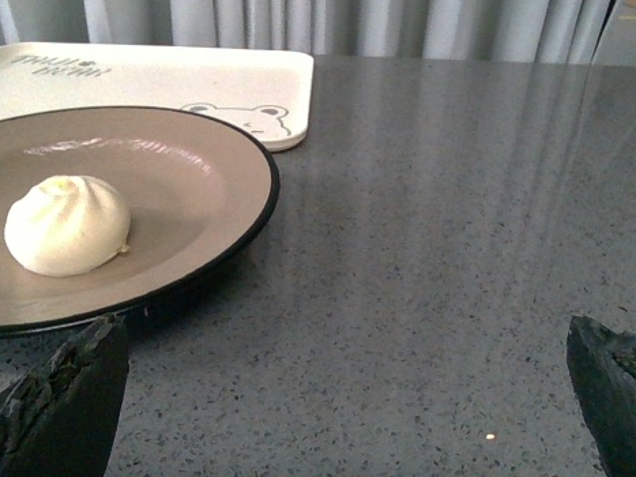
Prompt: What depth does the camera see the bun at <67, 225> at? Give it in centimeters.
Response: 24.4 centimeters

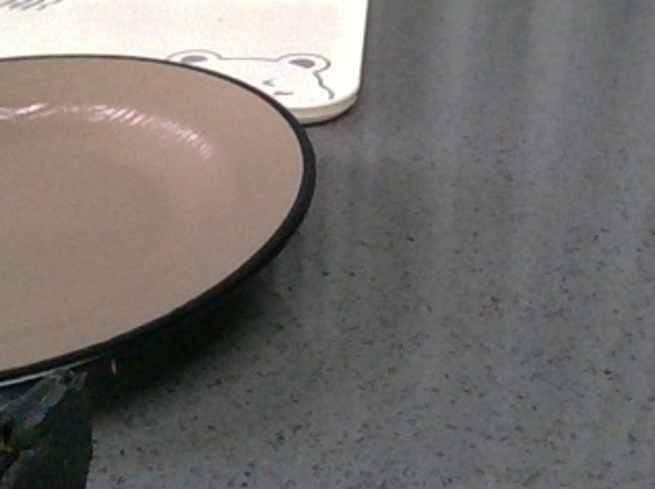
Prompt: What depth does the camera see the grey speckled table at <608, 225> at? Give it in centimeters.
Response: 35.9 centimeters

